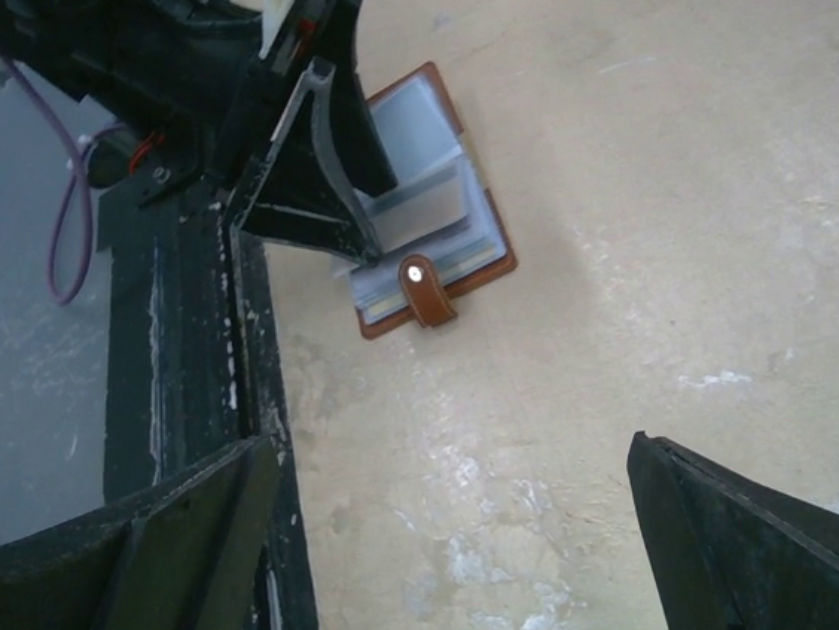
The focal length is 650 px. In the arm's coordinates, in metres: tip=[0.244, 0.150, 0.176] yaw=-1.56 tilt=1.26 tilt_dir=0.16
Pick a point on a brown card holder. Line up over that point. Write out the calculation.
Brown card holder: pixel (433, 297)
Spot straight below the gripper: (616, 559)
Error right in the picture ≈ -0.079 m
Error up in the picture ≈ 0.140 m
Picture right, in the arm's axes = (cos(yaw), sin(yaw)) = (cos(-1.56), sin(-1.56)) = (0.011, -1.000)
Picture up, in the arm's axes = (-sin(yaw), cos(yaw)) = (1.000, 0.011)
Move = error right × picture right + error up × picture up = -0.079 × (0.011, -1.000) + 0.140 × (1.000, 0.011) = (0.139, 0.081) m
New position = tip + move = (0.244, 0.150) + (0.139, 0.081) = (0.383, 0.231) m
Length of the move = √(0.139² + 0.081²) = 0.161 m
Already lined up (within 0.02 m)? 0.161 ≥ 0.02, so no
